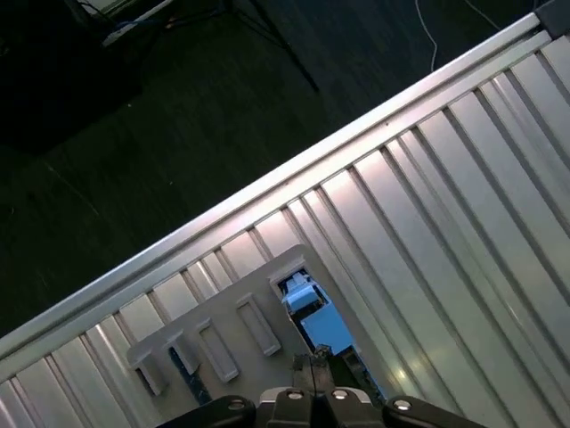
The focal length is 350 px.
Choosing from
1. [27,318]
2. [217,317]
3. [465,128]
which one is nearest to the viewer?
[217,317]

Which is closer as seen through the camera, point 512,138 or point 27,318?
point 512,138

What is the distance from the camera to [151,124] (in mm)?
1162

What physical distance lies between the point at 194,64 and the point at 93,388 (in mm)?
1089

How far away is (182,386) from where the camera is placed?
13.19 inches

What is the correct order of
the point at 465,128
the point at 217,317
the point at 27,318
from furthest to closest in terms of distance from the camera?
the point at 27,318 > the point at 465,128 > the point at 217,317

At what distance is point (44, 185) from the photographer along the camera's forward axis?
1.144 metres

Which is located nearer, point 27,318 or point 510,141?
point 510,141

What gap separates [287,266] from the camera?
1.126ft

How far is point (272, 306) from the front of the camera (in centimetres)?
34.1

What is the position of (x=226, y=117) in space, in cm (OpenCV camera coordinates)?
(-19.4, -33.4, 116.8)

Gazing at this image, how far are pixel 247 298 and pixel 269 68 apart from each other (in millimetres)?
1031

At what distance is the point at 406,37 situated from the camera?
1.206 m

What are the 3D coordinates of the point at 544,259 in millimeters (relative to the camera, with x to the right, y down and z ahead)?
(266, 43, 357)

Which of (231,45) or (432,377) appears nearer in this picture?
(432,377)

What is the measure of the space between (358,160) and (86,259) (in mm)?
1070

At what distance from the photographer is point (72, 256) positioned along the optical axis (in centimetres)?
113.2

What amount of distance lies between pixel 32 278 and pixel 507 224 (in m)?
1.315

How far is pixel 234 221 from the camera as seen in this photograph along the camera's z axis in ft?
1.166

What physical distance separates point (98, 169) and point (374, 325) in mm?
1096

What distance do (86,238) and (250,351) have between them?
3.305ft

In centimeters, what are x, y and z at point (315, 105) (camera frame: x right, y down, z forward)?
(10.2, -37.5, 117.6)

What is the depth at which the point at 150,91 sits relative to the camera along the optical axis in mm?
1171
